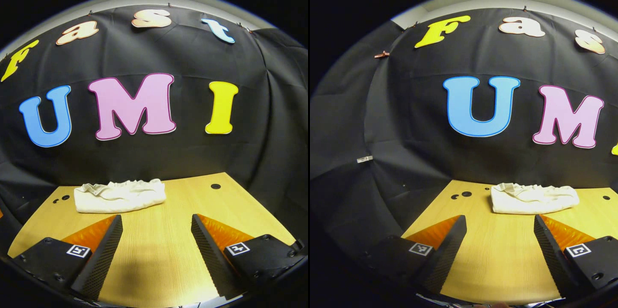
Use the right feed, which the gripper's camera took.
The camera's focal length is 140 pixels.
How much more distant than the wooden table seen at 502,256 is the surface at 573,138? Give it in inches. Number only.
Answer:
7.5
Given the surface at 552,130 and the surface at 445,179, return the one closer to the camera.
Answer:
surface at 552,130
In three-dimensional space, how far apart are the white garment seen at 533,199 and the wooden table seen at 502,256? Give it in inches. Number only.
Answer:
14.4
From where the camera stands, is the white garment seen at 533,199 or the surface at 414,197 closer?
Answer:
white garment seen at 533,199
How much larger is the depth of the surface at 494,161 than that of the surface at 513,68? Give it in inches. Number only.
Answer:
8.7
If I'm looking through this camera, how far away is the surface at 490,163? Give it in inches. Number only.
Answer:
27.5
